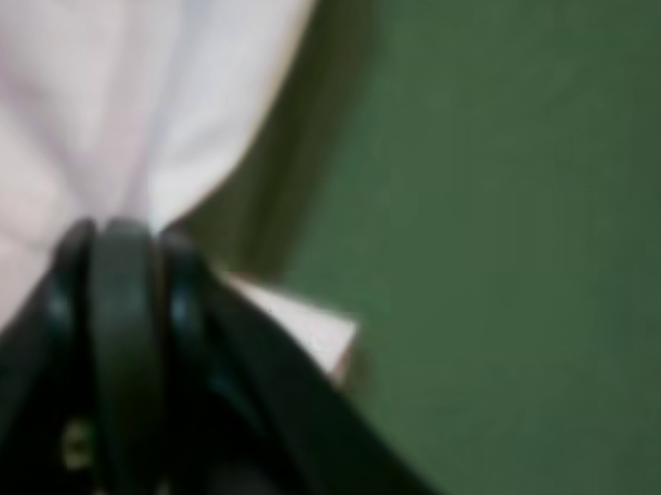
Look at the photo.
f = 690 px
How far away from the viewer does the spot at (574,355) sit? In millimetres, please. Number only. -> 135
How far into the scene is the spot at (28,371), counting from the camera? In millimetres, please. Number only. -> 75
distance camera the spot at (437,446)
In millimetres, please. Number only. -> 128
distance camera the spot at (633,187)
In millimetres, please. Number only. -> 139
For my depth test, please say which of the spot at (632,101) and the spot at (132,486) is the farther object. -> spot at (632,101)
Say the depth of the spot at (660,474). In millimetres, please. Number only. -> 138
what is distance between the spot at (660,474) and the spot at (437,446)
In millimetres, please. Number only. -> 40
